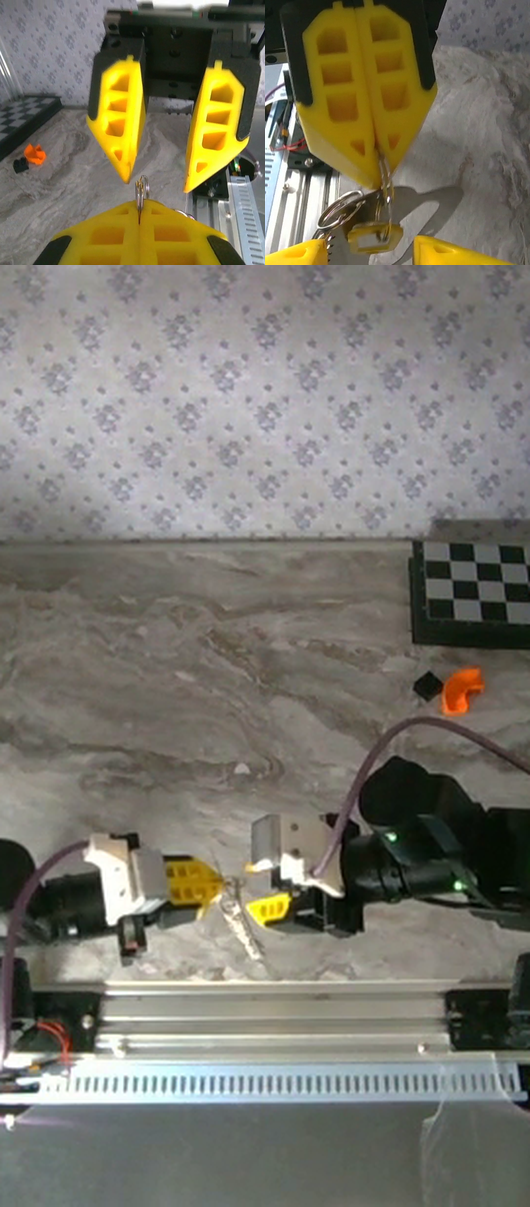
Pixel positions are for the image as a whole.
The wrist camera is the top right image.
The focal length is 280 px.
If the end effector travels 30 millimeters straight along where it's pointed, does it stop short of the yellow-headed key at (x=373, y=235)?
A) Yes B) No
B)
